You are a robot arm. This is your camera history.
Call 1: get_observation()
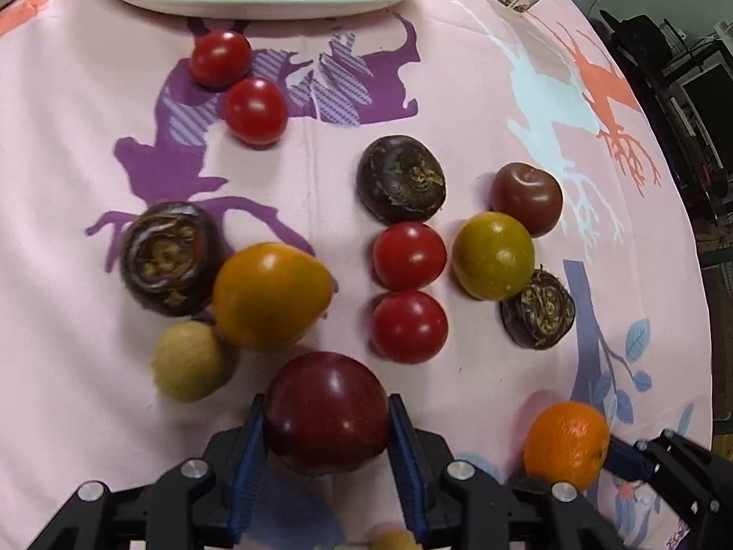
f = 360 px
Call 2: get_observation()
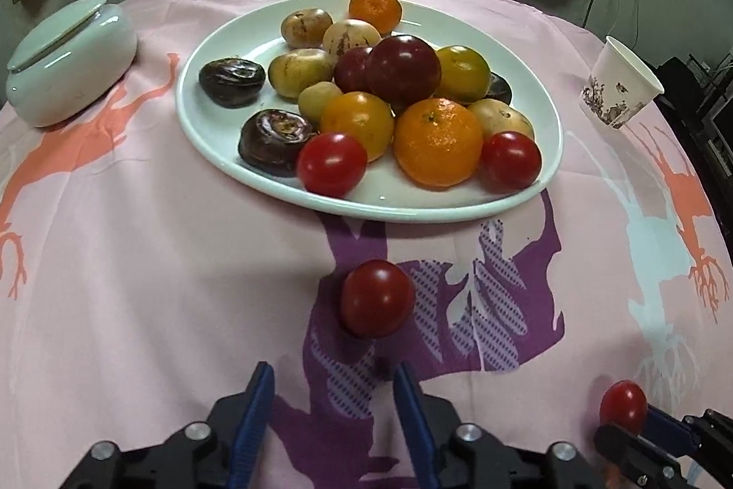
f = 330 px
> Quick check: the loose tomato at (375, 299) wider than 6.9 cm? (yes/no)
no
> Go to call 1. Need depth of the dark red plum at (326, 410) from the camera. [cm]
9.6
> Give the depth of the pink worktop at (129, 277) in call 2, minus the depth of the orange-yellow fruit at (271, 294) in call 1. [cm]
3.6
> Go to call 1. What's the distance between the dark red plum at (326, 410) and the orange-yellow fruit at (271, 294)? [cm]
4.0
